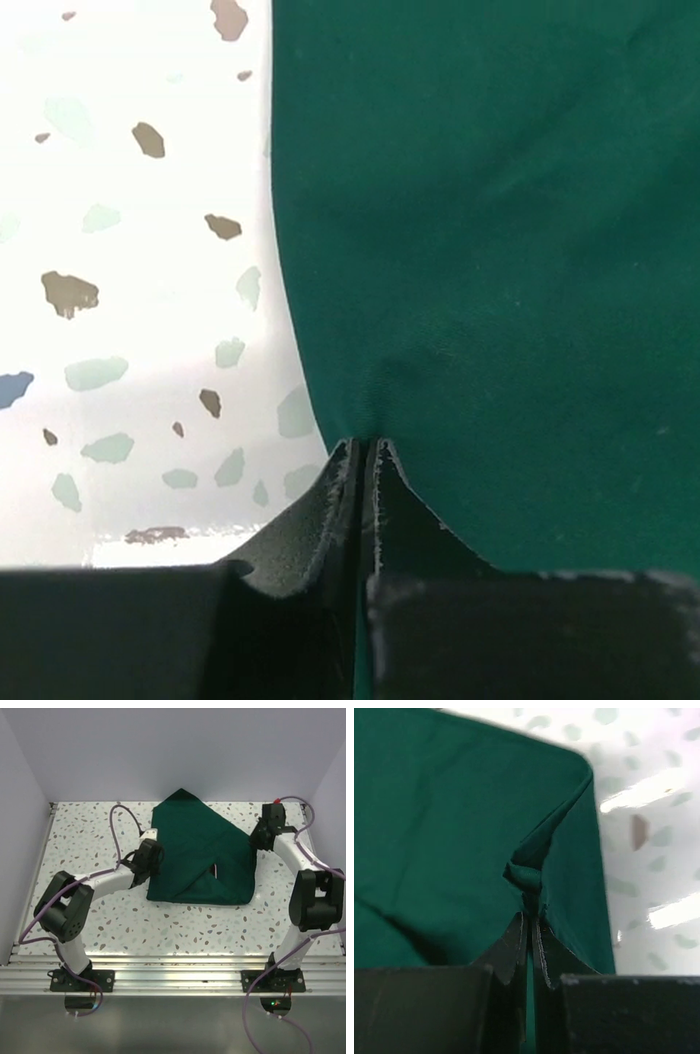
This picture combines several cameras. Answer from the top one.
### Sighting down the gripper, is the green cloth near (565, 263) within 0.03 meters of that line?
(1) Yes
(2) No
(2) No

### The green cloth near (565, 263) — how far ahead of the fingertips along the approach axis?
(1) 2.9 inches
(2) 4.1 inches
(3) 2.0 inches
(1) 2.9 inches

